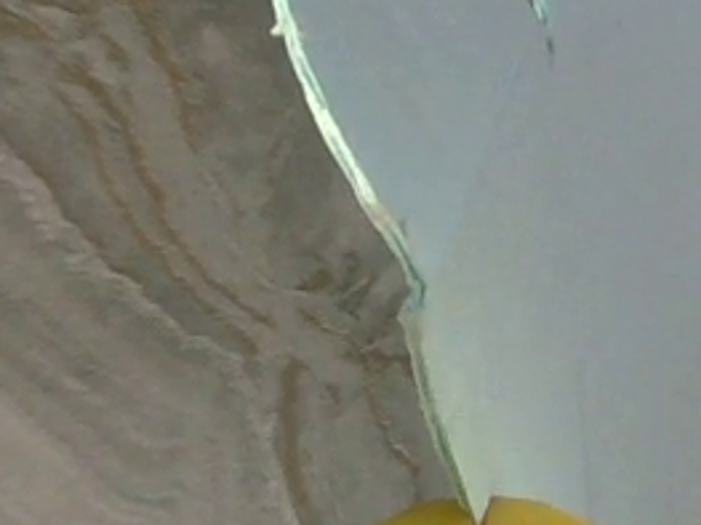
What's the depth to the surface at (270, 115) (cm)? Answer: 12.2 centimetres
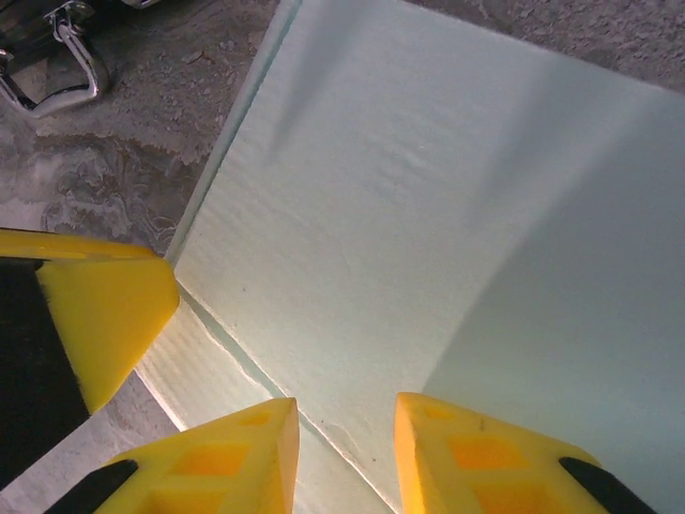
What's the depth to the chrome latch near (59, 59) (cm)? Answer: 28.1 centimetres
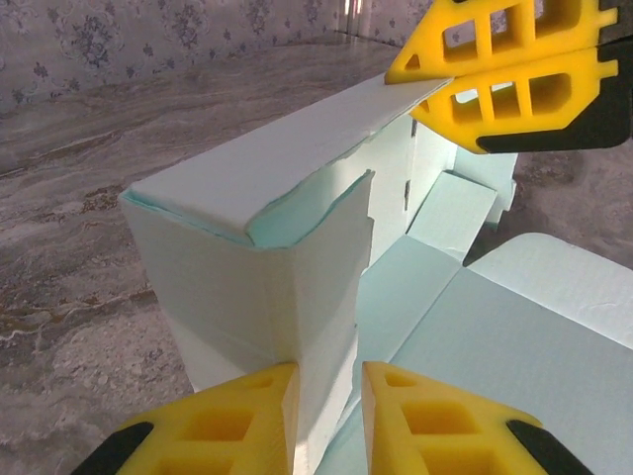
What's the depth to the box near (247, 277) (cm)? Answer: 7.4 centimetres
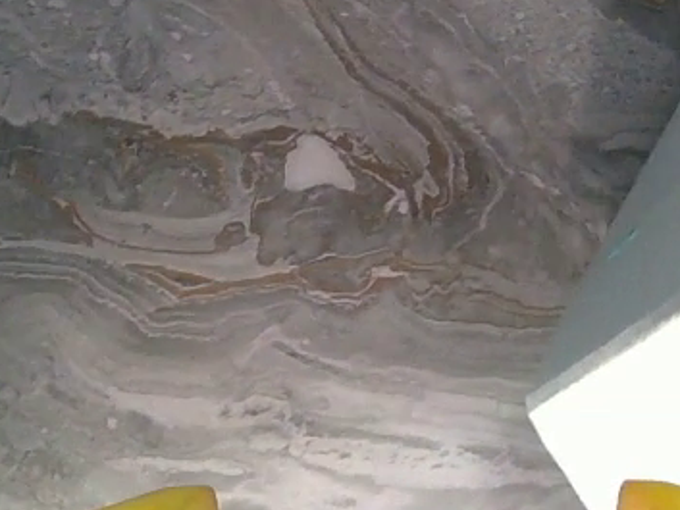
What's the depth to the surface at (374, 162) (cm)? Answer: 23.1 centimetres
